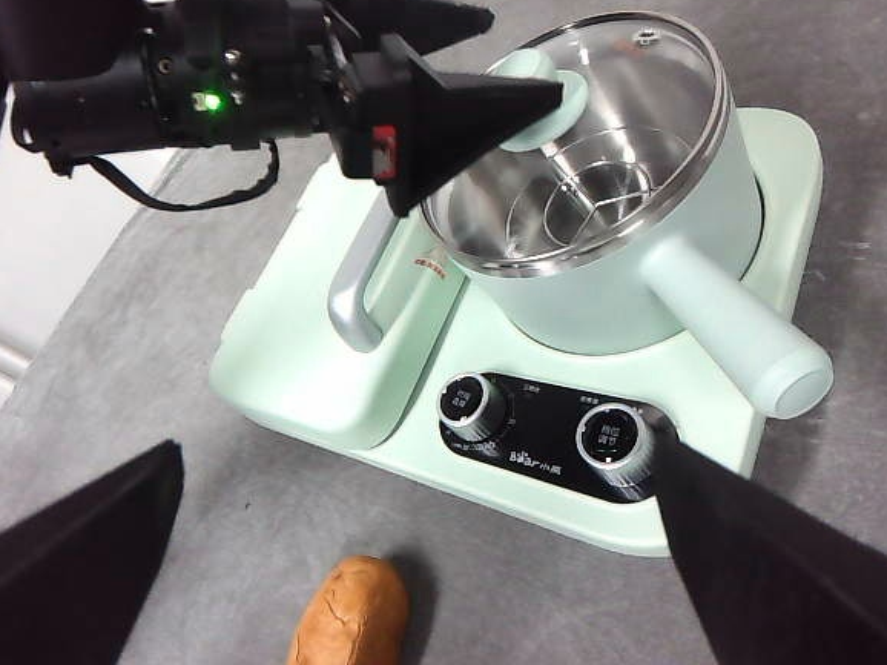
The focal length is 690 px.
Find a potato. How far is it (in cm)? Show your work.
Location: (352, 625)
Opposite edges: (306, 610), (407, 610)
Size in pixels = 407 − 306 = 101 px
True size ≈ 5.7 cm
Distance from the camera = focal length × true size ÷ size in pixels = 690 × 5.7 ÷ 101 = 38.9 cm
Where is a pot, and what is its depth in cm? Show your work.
Location: (631, 269)
Opposite edges: (487, 291), (758, 191)
Size in pixels = √((758 − 487)² + (291 − 191)²) = 289 px
True size ≈ 13.8 cm
Distance from the camera = focal length × true size ÷ size in pixels = 690 × 13.8 ÷ 289 = 32.9 cm
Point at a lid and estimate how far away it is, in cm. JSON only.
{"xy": [539, 211], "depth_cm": 36.8}
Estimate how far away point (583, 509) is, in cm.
32.5
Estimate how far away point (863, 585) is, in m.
0.07
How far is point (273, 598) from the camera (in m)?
0.46
